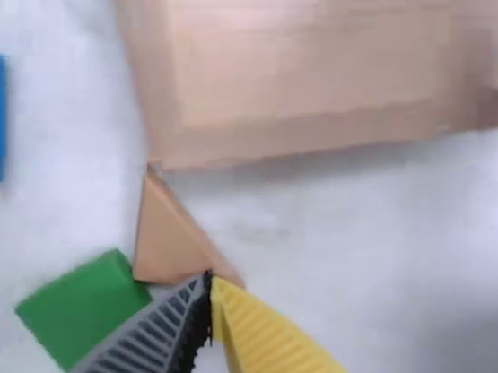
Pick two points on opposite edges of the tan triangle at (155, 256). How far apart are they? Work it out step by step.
True size ≈ 2.4 cm
Endpoints: (133, 275), (196, 224)
Size in pixels = √((196 - 133)² + (275 - 224)²) = 81 px
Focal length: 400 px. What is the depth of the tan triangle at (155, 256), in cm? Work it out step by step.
Distance from the camera = focal length × true size / size in pixels = 400 × 2.4 / 81 = 11.9 cm
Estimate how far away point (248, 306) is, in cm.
10.9
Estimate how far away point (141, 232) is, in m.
0.12
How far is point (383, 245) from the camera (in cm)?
12.2
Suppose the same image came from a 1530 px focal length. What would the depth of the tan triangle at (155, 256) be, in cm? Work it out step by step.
Distance from the camera = focal length × true size / size in pixels = 1530 × 2.4 / 81 = 45.3 cm
